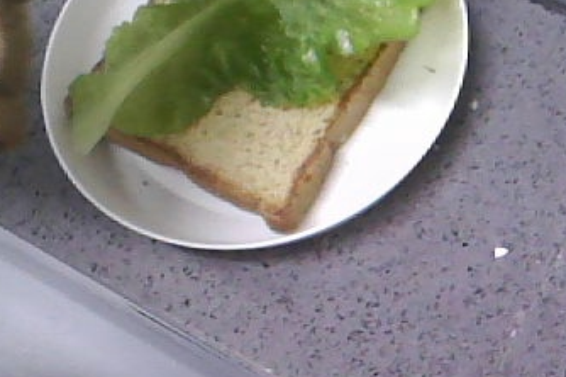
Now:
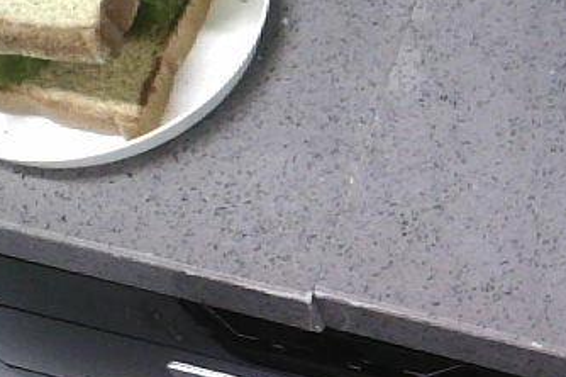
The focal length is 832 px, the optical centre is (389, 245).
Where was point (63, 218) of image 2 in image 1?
[187, 301]
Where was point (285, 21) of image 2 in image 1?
[474, 104]
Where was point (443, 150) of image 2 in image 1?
out of view
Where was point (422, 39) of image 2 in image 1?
out of view
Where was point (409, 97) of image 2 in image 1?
out of view
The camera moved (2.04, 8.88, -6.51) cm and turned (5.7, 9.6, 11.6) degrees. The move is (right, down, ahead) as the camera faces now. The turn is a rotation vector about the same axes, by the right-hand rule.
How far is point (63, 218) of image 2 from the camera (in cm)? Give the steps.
Match in image 1: (187, 301)
Lens distortion: small
With the camera's turn undone = (187, 301) rotated by (-5.7, -9.6, -11.6) degrees = (54, 448)
Disparity in y = 448 − 218 = 230 px
Pixels from centre = 448 − 245 = 203 px
Depth = (focal length × move down − pixels from centre × move ahead) / disparity = (832 × 8.88 − 203 × (-6.51)) / 230 = (7388.16 − (-1321.53)) / 230 = 8709.69 / 230 = 37.9 cm
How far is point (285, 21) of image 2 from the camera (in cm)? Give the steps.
Match in image 1: (474, 104)
Lens distortion: small
With the camera's turn undone = (474, 104) rotated by (-5.7, -9.6, -11.6) degrees = (313, 188)
Disparity in y = 188 − 21 = 167 px
Pixels from centre = 188 − 245 = -57 px
Depth = (focal length × move down − pixels from centre × move ahead) / disparity = (832 × 8.88 − (-57) × (-6.51)) / 167 = (7388.16 − 371.07) / 167 = 7017.09 / 167 = 42.0 cm
